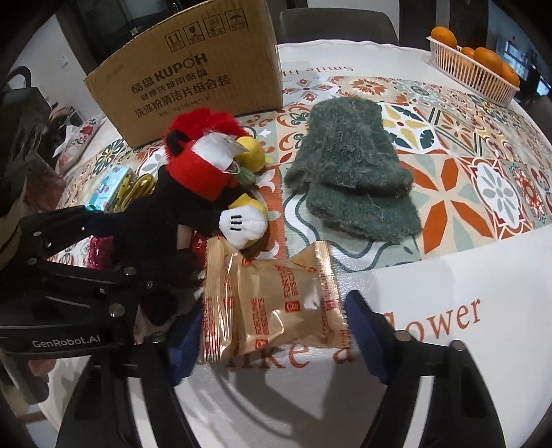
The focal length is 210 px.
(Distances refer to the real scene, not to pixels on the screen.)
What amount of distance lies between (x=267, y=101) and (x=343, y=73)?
165mm

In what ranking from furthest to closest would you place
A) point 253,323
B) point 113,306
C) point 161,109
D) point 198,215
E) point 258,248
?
point 161,109 > point 258,248 > point 198,215 > point 253,323 > point 113,306

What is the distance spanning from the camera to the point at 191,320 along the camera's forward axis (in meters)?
0.084

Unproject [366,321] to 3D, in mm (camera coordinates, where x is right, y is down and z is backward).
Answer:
(39, 37, -83)

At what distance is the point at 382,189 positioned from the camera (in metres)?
0.114

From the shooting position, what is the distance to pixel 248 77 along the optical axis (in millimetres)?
174

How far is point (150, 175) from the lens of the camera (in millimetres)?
190

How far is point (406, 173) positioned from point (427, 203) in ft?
0.149

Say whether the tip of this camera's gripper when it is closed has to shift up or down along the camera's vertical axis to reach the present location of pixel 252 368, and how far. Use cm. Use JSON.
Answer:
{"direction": "down", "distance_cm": 4.4}

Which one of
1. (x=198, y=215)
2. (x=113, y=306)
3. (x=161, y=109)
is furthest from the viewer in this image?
(x=161, y=109)

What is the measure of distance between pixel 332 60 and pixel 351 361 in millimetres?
445

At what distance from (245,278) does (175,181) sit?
6.9cm

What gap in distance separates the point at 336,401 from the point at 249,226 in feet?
0.387

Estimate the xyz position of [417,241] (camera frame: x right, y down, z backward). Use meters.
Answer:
(0.097, 0.003, -0.127)

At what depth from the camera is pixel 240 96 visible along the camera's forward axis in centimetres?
19.6

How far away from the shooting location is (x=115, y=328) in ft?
0.184

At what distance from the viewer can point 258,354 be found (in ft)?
0.378

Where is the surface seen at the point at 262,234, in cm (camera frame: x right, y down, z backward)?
(-1.0, -0.2, -12.5)

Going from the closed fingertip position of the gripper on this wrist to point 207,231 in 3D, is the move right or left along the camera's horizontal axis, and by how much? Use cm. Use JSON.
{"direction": "left", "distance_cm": 4.4}

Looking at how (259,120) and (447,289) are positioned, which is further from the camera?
(259,120)

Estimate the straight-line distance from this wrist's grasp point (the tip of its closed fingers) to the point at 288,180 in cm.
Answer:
7.8

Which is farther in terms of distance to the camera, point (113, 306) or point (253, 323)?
point (253, 323)

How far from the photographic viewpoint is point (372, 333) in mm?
76

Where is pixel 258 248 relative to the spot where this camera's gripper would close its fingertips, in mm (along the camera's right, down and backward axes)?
(-15, -29, -16)

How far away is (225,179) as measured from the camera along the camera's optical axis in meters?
0.121

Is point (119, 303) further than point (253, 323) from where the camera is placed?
No

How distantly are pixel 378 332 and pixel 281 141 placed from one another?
17.9 centimetres
